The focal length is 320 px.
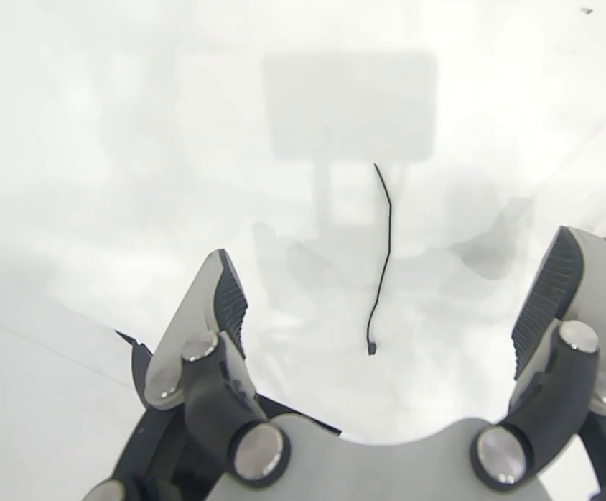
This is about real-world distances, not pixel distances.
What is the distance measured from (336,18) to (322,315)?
132 mm

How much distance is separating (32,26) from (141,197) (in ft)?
0.247

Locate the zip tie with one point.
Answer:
(388, 222)

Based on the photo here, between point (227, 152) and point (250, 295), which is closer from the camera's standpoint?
point (227, 152)

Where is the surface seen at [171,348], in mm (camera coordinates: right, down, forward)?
(-33, 26, 99)

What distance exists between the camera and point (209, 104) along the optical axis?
143 millimetres

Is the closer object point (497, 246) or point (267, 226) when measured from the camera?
point (497, 246)

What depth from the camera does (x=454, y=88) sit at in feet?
0.349

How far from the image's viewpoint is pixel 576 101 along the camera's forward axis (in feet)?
0.304

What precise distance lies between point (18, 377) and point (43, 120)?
167.1 centimetres

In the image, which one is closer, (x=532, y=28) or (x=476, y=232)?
(x=532, y=28)

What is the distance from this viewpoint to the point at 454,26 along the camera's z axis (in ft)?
0.323

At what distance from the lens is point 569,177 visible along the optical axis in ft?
0.339

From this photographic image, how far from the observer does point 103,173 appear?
6.89 inches

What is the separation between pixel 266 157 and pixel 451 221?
0.086 meters

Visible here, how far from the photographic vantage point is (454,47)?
0.331ft

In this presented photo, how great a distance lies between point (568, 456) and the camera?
15.9 centimetres

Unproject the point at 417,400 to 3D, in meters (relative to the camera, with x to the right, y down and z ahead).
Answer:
(0.065, 0.084, 0.175)
